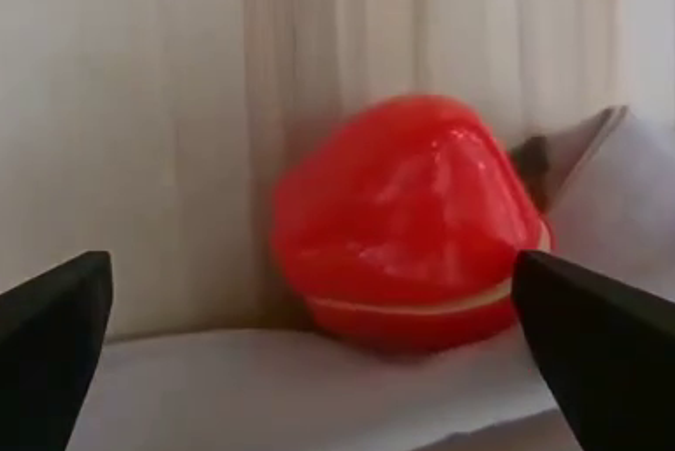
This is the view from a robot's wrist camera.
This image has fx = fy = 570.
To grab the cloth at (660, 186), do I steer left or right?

Right, I think.

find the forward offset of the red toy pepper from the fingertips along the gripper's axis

I'd say 1.5 cm.

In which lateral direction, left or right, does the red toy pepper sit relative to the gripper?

That's right.

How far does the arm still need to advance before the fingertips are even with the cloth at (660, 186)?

About 6.3 cm, forward only.

